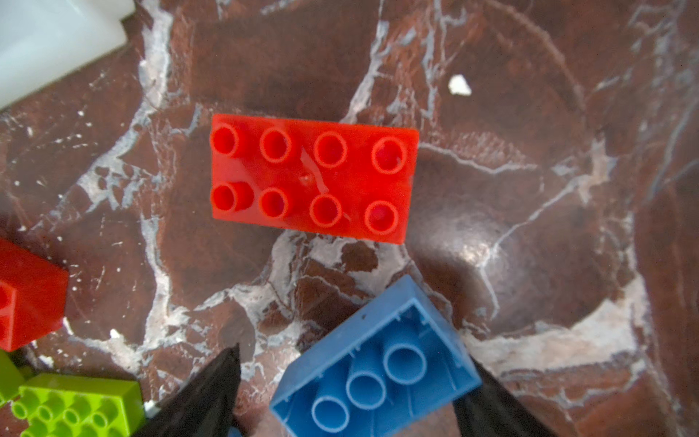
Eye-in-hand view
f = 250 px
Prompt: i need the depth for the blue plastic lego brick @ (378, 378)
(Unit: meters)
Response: 0.079 meters

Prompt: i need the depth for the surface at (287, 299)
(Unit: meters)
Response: 0.105 meters

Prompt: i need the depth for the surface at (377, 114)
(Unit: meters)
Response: 0.087 meters

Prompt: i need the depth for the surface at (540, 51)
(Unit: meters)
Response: 0.077 meters

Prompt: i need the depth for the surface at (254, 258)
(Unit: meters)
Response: 0.104 meters

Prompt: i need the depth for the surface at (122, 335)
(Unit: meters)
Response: 0.122 meters

